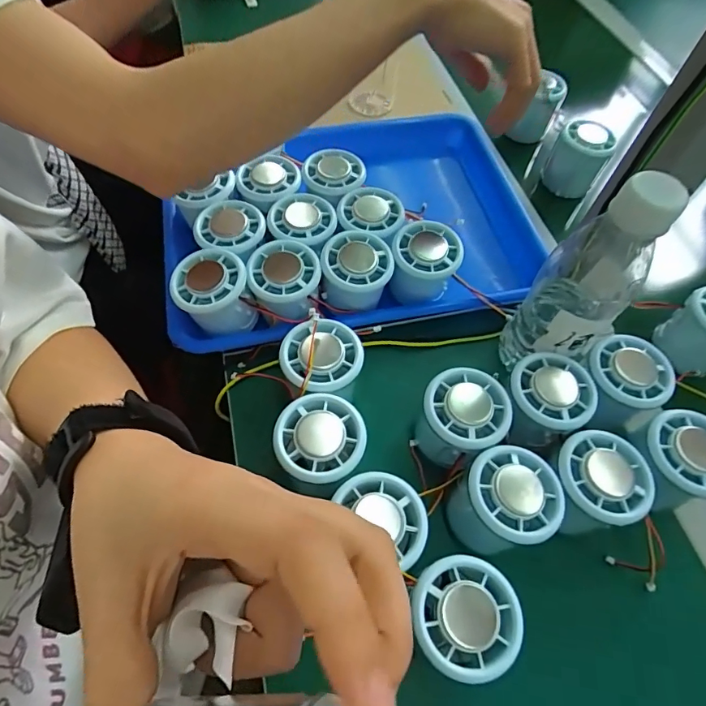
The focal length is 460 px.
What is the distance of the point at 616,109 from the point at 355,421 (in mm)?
1080

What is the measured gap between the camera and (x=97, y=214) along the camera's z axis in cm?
60.0

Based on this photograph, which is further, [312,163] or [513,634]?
[312,163]

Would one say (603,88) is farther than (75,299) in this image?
Yes

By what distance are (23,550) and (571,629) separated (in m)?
0.330

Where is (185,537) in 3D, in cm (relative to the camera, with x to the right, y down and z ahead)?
(-4.9, 5.4, 13.3)

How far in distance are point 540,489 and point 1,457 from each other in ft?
0.936

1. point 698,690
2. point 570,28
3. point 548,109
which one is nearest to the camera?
point 698,690

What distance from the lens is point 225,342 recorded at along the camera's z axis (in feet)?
1.157

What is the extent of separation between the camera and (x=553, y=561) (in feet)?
1.043

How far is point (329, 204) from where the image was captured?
384mm

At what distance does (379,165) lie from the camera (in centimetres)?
53.6

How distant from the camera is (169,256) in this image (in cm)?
39.9

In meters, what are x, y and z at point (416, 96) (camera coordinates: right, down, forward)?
(0.079, -0.318, 0.566)

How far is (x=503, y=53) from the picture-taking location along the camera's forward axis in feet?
1.073

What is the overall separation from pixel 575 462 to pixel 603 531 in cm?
6.6

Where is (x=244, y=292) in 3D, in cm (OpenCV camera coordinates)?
(-8.3, -4.6, 35.0)

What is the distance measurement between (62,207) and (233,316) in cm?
37.8

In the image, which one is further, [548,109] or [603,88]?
[603,88]

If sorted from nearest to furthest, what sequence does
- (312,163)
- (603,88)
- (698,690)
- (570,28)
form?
(698,690), (312,163), (570,28), (603,88)

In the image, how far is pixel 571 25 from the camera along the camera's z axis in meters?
0.844

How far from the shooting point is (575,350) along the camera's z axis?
12.72 inches

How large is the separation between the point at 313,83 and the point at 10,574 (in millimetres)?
322
